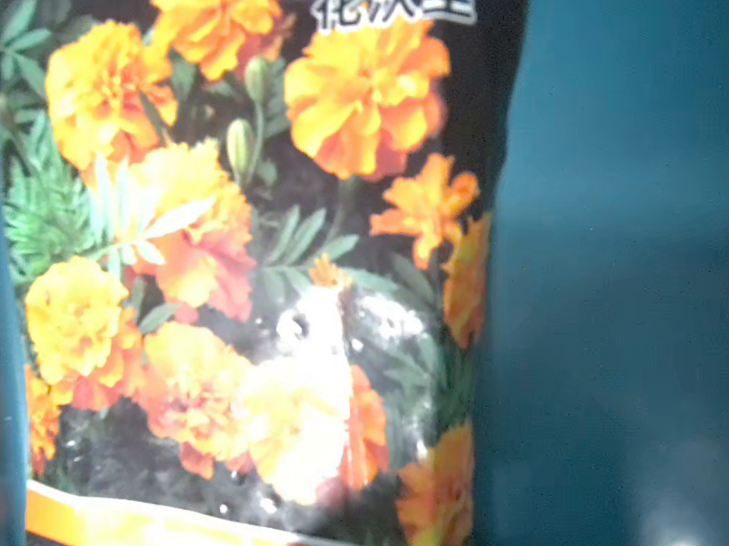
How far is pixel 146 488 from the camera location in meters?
0.095

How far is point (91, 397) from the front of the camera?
0.097m

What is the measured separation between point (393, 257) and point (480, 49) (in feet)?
0.107

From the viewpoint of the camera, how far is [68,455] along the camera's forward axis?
10.1cm

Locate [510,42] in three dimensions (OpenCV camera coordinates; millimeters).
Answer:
(24, -34, 82)

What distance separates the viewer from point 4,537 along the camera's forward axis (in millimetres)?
116

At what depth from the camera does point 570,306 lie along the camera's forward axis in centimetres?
8.6

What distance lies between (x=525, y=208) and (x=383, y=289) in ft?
0.095

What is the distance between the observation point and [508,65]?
83mm

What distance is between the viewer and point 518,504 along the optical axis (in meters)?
0.089

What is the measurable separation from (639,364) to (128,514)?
0.327ft

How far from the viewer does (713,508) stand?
82 millimetres

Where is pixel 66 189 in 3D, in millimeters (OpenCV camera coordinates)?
(-57, -14, 96)

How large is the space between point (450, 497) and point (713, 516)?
0.151 feet

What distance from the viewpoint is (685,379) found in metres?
0.082

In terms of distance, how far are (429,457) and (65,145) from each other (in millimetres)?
85

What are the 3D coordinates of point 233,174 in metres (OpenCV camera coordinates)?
(-0.022, -0.015, 0.086)
